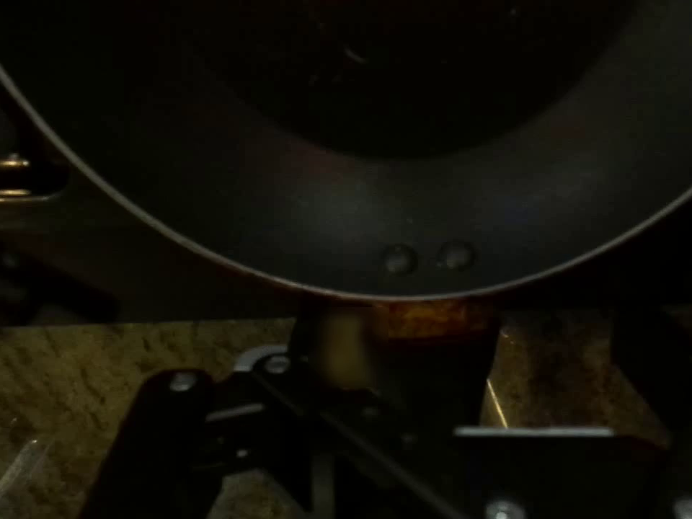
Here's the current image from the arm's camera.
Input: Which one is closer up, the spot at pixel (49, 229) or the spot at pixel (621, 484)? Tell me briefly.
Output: The nearer one is the spot at pixel (621, 484).
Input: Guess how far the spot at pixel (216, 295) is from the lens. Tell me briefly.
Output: It's 254 mm away.
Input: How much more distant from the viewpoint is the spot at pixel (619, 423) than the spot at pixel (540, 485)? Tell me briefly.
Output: Something like 224 mm.
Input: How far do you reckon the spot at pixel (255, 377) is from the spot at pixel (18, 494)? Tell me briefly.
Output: I get 297 mm.
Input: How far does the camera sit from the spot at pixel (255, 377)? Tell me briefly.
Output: It's about 113 mm away.
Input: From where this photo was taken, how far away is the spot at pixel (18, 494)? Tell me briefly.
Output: I'd say 324 mm.
